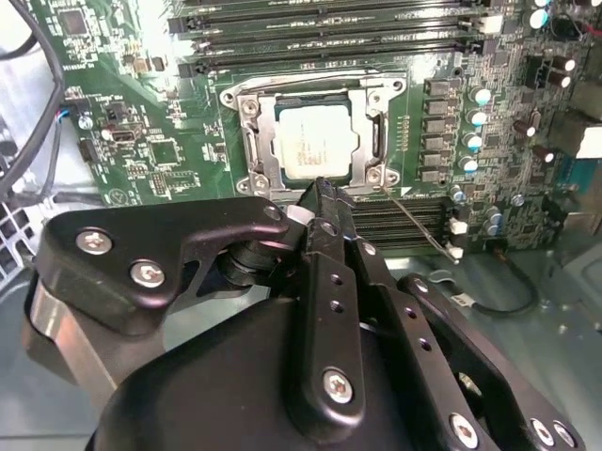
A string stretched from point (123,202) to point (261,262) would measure 0.18 m.
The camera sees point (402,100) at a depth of 0.21 m.
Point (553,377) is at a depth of 0.18 m.
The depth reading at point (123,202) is 0.25 m.
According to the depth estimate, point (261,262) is 0.11 m from the camera.
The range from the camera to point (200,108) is 0.21 m.
